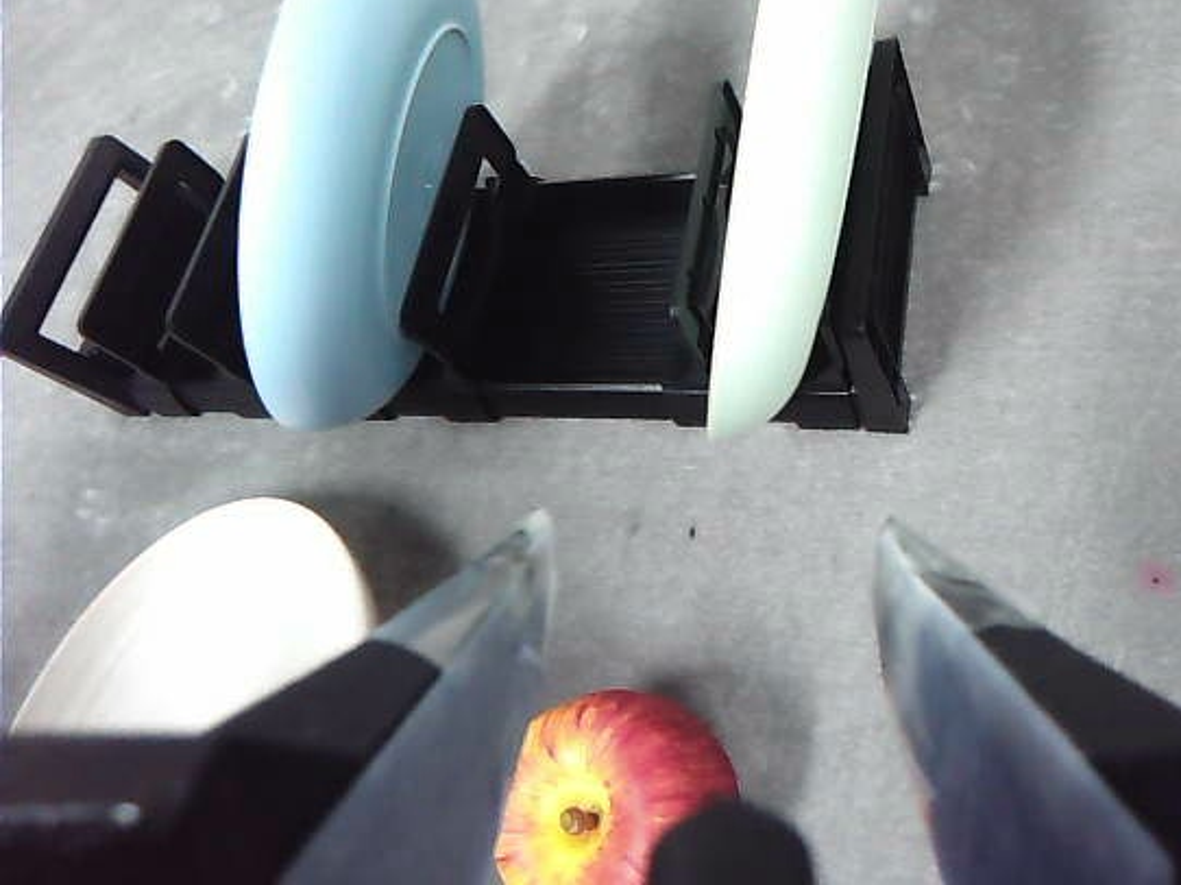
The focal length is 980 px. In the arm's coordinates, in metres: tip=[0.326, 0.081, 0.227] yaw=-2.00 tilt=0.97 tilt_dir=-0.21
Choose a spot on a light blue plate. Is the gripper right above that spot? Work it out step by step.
Light blue plate: at (360, 166)
Where the gripper would land: (920, 802)
Gap right in the picture ≈ -0.133 m
Gap up in the picture ≈ 0.161 m
Picture right, in the arm's axes = (cos(yaw), sin(yaw)) = (cos(-2.00), sin(-2.00)) = (-0.416, -0.909)
Picture up, in the arm's axes = (-sin(yaw), cos(yaw)) = (0.909, -0.416)
Move = gap right × picture right + gap up × picture up = -0.133 × (-0.416, -0.909) + 0.161 × (0.909, -0.416) = (0.202, 0.054) m
New position = tip + move = (0.326, 0.081) + (0.202, 0.054) = (0.528, 0.135) m
Distance to move = √(0.202² + 0.054²) = 0.209 m
Lined up (within 0.02 m)? 0.209 ≥ 0.02, so no
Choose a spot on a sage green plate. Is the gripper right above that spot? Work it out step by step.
Sage green plate: at (794, 125)
Where the gripper would land: (920, 802)
Gap right in the picture ≈ 0.007 m, after correcting for the viewing angle (in raw pixels, the point is left of the landing spot)
Gap up in the picture ≈ 0.117 m
Picture right, in the arm's axes = (cos(yaw), sin(yaw)) = (cos(-2.00), sin(-2.00)) = (-0.416, -0.909)
Picture up, in the arm's axes = (-sin(yaw), cos(yaw)) = (0.909, -0.416)
Move = gap right × picture right + gap up × picture up = 0.007 × (-0.416, -0.909) + 0.117 × (0.909, -0.416) = (0.103, -0.055) m
New position = tip + move = (0.326, 0.081) + (0.103, -0.055) = (0.429, 0.026) m
Distance to move = √(0.103² + (-0.055)²) = 0.117 m
Lined up (within 0.02 m)? 0.117 ≥ 0.02, so no
